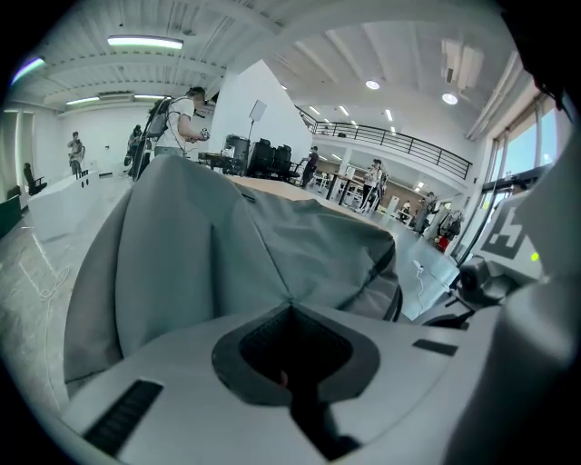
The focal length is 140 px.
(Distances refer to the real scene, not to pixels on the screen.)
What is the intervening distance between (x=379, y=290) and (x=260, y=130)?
436.1 cm

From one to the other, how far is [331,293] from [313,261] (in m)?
0.05

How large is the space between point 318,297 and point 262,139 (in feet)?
12.86

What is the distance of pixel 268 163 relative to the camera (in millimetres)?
3507

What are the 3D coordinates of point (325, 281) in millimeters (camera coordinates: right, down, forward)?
(43, 57, 155)

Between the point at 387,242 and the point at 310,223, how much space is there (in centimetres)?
15.4

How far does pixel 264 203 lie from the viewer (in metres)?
0.22

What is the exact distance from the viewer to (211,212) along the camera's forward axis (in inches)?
6.21

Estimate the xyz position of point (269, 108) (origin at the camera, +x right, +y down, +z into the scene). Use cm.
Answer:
(-56.0, -359.2, 306.0)

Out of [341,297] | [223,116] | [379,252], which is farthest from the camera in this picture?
[223,116]

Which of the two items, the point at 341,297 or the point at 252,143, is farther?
the point at 252,143

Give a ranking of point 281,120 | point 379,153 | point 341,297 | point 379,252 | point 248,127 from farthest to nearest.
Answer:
point 379,153, point 281,120, point 248,127, point 379,252, point 341,297

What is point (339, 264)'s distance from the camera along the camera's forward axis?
17.3 cm

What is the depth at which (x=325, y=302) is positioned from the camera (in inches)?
5.55

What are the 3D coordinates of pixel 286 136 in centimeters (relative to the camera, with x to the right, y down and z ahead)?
(-8.3, -332.1, 406.2)

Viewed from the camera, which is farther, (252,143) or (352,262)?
(252,143)

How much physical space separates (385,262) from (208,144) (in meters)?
3.51

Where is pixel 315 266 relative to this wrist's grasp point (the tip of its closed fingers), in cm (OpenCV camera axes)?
(2.5, -1.3, 5.6)

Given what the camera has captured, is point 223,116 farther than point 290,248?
Yes

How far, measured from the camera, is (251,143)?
3.22 metres

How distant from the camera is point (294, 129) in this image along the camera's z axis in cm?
418.3

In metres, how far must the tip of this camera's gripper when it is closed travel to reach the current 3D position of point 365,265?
0.12

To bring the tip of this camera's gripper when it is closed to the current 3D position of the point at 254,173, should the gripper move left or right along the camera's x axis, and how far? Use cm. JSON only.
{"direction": "left", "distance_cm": 94.9}

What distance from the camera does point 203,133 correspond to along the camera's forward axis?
118.1 cm

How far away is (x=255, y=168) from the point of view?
134.43 inches

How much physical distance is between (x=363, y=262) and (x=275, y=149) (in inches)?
163.69
